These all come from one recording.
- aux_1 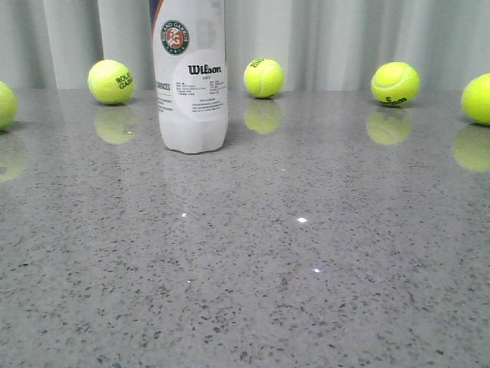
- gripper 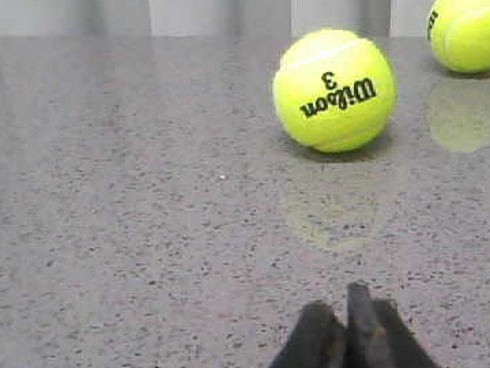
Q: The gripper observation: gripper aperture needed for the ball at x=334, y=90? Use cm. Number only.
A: 6.7
